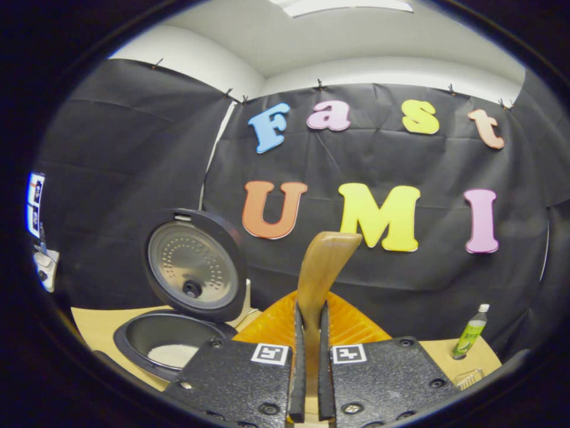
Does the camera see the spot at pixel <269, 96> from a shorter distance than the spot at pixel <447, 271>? no
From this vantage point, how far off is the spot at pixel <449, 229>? around 21.4 inches
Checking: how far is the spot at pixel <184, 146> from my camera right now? around 35.4 inches
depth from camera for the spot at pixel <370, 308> around 24.3 inches
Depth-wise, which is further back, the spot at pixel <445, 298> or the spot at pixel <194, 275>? the spot at pixel <445, 298>
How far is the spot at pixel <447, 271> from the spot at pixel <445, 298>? around 5.1 inches
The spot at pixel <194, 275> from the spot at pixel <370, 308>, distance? around 26.1 inches
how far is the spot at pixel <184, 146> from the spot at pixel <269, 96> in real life around 25.3 inches
